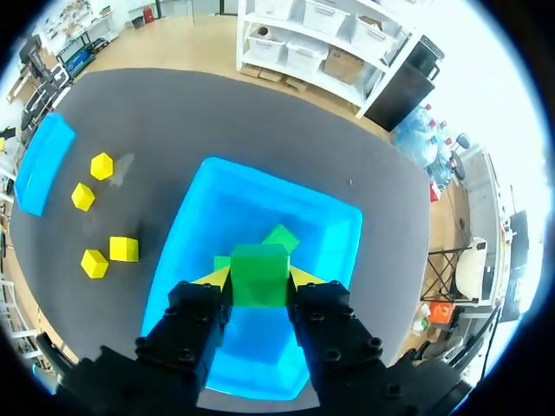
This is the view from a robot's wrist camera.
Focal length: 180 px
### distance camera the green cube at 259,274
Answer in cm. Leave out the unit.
10.1

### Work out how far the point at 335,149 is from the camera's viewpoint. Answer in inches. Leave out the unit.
10.7

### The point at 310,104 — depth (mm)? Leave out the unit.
294

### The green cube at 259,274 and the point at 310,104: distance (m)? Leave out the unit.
0.305

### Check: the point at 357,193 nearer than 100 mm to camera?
Nope

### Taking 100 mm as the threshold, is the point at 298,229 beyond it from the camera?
Yep

